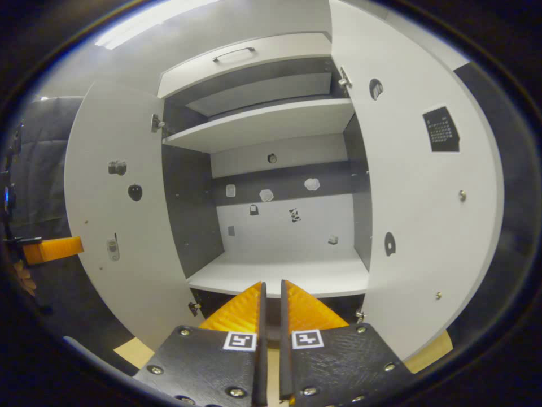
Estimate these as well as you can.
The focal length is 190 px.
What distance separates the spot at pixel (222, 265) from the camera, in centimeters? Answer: I'd say 57.6 centimeters.
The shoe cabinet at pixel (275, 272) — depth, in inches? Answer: Depth: 20.8 inches.
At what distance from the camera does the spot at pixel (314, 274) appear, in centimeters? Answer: 48.9 centimeters or so.
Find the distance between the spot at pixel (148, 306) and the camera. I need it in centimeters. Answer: It's about 28.9 centimeters away.
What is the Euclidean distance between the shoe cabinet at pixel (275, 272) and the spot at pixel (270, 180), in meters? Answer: Estimated: 0.351 meters.
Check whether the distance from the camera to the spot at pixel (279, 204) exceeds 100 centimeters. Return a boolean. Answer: false
